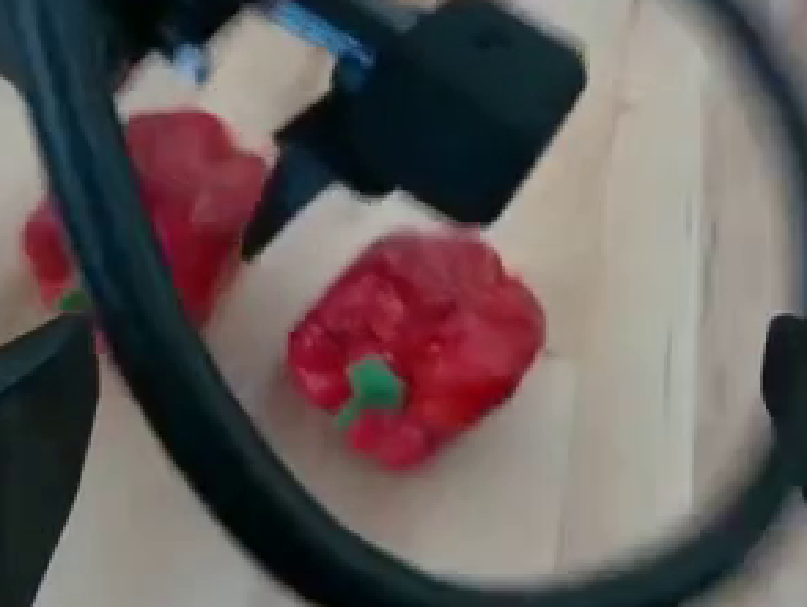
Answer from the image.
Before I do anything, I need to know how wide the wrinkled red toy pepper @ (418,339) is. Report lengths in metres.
0.070 m.
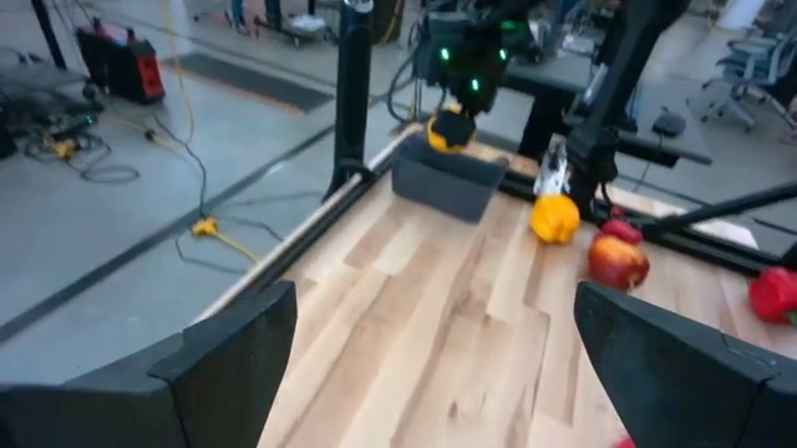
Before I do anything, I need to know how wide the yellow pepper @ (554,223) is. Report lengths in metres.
0.078 m.
